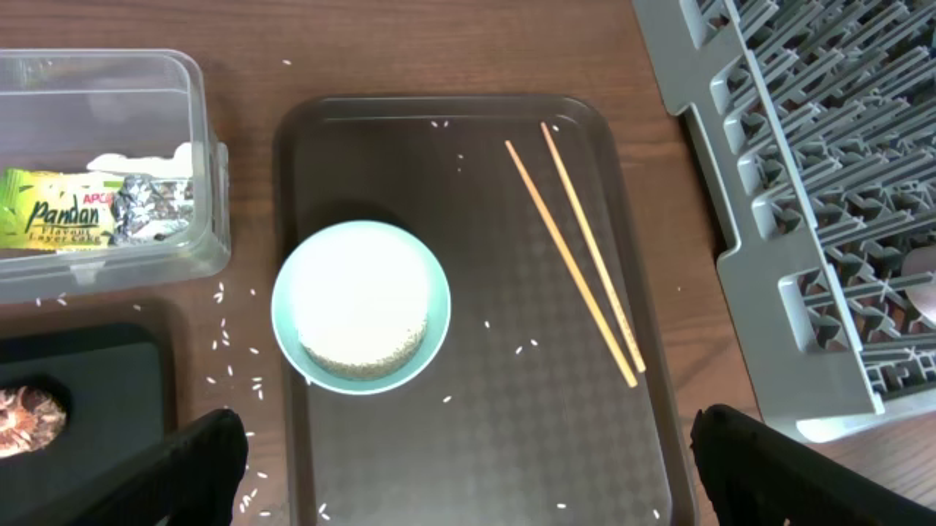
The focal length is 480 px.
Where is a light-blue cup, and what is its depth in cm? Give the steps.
Pixel: (360, 306)
Opposite edges: (271, 308), (451, 308)
Span in the image = 451 - 271 = 180 px
Actual span ~ 12.0 cm
Depth = focal length * actual span / span in the image = 480 * 12.0 / 180 = 32.0 cm
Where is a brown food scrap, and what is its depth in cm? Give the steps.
Pixel: (22, 418)
Opposite edges: (33, 387), (33, 450)
Span in the image = 450 - 387 = 63 px
Actual span ~ 3.8 cm
Depth = focal length * actual span / span in the image = 480 * 3.8 / 63 = 29.0 cm
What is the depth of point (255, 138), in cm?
39.0
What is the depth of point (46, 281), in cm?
30.0
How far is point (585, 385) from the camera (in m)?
0.389
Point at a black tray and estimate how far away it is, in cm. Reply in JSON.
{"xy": [88, 364], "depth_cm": 32.0}
